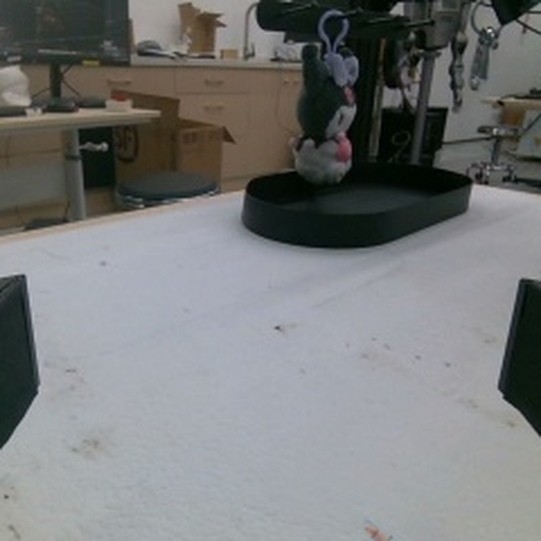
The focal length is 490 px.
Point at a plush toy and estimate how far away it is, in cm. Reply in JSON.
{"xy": [330, 71], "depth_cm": 47.0}
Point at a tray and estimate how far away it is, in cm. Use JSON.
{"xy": [294, 222], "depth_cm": 40.8}
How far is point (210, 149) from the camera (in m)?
2.434
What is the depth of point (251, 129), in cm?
305.2
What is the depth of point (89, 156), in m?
2.486
